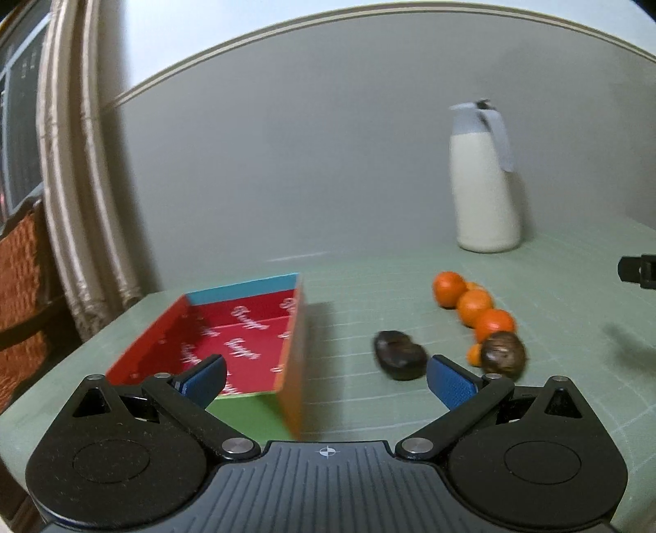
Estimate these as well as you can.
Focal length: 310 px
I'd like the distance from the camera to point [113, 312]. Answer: 26.4 inches
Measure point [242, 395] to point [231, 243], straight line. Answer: 22.5 inches
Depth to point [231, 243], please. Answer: 27.4 inches
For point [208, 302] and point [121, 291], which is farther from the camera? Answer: point [121, 291]
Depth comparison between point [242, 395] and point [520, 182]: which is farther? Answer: point [520, 182]
